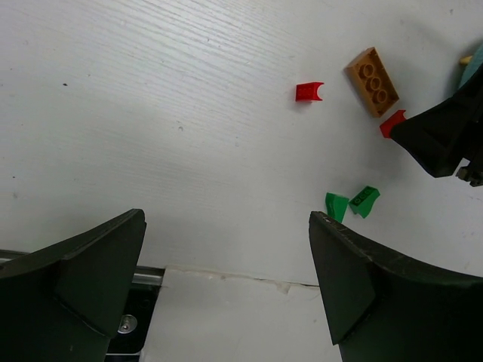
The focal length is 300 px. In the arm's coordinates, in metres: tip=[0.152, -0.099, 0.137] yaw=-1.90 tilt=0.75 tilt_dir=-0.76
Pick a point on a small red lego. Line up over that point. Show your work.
Small red lego: pixel (389, 122)
Spot straight below the gripper: (179, 173)
Gap right in the picture ≈ 0.230 m
Gap up in the picture ≈ 0.045 m
Picture right, in the arm's axes = (cos(yaw), sin(yaw)) = (cos(-1.90), sin(-1.90)) = (-0.323, -0.946)
Picture up, in the arm's axes = (-sin(yaw), cos(yaw)) = (0.946, -0.323)
Move = gap right * picture right + gap up * picture up = 0.230 * (-0.323, -0.946) + 0.045 * (0.946, -0.323) = (-0.032, -0.232) m
Goal = tip + move = (0.152, -0.099) + (-0.032, -0.232) = (0.120, -0.331) m
Length of the move = sqrt((-0.032)^2 + (-0.232)^2) = 0.234 m
Lined up to begin with (within 0.02 m)? 0.234 >= 0.02, so no
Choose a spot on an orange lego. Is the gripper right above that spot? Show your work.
Orange lego: pixel (367, 75)
Spot straight below the gripper: (179, 173)
Gap right in the picture ≈ 0.193 m
Gap up in the picture ≈ 0.092 m
Picture right, in the arm's axes = (cos(yaw), sin(yaw)) = (cos(-1.90), sin(-1.90)) = (-0.323, -0.946)
Picture up, in the arm's axes = (-sin(yaw), cos(yaw)) = (0.946, -0.323)
Move = gap right * picture right + gap up * picture up = 0.193 * (-0.323, -0.946) + 0.092 * (0.946, -0.323) = (0.025, -0.212) m
Goal = tip + move = (0.152, -0.099) + (0.025, -0.212) = (0.177, -0.311) m
Length of the move = sqrt(0.025^2 + (-0.212)^2) = 0.213 m
Lined up (within 0.02 m)? 0.213 >= 0.02, so no
